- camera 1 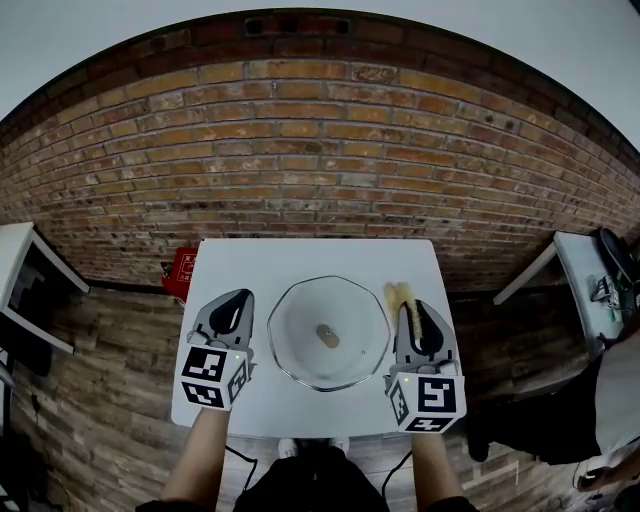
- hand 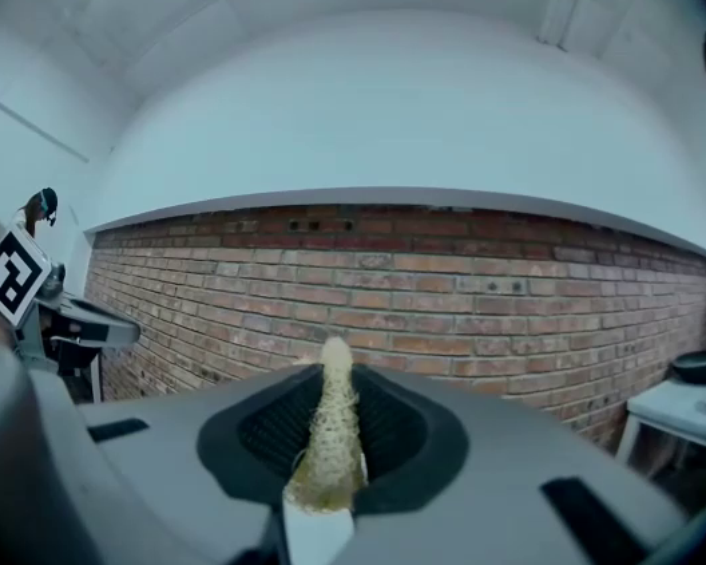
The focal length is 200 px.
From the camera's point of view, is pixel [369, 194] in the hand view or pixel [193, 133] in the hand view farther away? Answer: pixel [193, 133] in the hand view
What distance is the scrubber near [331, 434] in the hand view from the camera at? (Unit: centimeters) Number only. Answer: 7.1
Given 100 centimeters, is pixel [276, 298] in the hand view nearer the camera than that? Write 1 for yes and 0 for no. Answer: 1
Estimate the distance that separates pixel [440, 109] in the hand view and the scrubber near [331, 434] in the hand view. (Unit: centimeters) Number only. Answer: 80.4
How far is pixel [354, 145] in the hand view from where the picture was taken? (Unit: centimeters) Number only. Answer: 51.6
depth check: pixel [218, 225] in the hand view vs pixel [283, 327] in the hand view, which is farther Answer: pixel [218, 225] in the hand view
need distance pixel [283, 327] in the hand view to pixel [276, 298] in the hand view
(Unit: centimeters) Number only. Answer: 10.0
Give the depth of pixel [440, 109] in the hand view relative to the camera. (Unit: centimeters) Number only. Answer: 49.5
